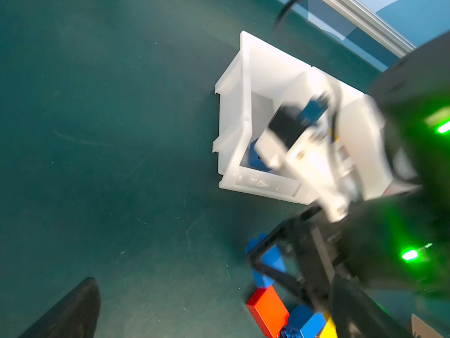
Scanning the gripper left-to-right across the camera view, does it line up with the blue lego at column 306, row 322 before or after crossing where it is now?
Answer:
After.
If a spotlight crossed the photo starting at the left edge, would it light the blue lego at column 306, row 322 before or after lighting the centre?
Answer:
After.
